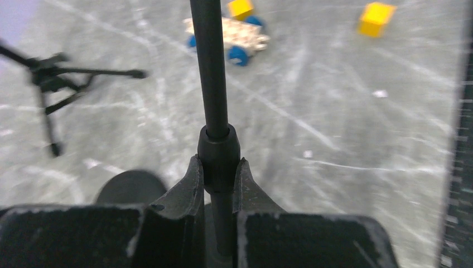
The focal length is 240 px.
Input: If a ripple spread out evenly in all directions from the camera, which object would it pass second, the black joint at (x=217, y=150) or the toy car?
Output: The toy car
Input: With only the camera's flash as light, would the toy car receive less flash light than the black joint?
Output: Yes
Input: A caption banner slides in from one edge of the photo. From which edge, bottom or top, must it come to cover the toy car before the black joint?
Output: Top
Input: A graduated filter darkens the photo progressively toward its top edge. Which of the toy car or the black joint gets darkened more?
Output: The toy car
